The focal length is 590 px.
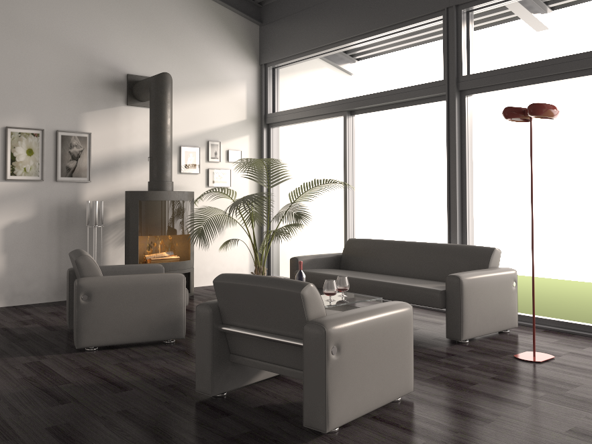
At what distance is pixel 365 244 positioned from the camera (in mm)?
6344

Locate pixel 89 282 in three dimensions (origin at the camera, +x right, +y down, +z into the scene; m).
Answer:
(-1.53, 0.45, 4.41)

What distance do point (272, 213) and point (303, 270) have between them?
245 cm

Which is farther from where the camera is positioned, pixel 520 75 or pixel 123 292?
pixel 520 75

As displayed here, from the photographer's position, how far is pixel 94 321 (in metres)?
4.43

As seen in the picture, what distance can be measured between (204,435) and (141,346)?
6.19 feet

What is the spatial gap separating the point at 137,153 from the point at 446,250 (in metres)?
3.88

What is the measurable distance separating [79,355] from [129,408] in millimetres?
1300

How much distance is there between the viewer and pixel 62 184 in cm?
665

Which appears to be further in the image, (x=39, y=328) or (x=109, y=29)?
(x=109, y=29)

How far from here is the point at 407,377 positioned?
133 inches

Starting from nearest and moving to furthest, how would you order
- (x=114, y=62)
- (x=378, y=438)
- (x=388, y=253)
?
(x=378, y=438) < (x=388, y=253) < (x=114, y=62)

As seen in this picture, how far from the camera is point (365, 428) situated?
2.99m

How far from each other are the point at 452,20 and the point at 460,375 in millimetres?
3653

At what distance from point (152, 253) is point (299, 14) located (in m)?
3.61

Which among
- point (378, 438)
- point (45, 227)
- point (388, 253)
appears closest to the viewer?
point (378, 438)

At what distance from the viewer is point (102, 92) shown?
6909 millimetres

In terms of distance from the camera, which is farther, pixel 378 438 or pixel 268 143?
pixel 268 143

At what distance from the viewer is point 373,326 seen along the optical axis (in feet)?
10.2

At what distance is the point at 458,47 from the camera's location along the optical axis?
19.3 feet

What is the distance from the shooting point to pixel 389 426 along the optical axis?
3.01 m

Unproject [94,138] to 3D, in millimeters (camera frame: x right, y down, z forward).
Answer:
(-2367, -979, 6870)

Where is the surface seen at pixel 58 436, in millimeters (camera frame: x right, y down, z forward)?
(-1121, 1014, 2846)
